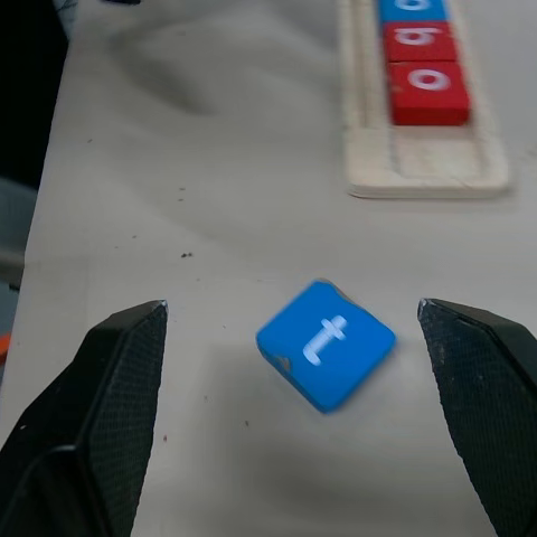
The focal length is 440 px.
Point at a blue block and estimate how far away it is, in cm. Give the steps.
Location: (322, 341)
Edge pixels: (287, 305), (362, 378)
Size in the image = √((362 − 287)² + (378 − 305)²) = 105 px
Physical size ≈ 3.0 cm
Distance = focal length × physical size ÷ size in the image = 440 × 3.0 ÷ 105 = 12.6 cm
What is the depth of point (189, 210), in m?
0.167
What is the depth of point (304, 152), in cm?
17.9
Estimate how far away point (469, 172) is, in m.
0.164
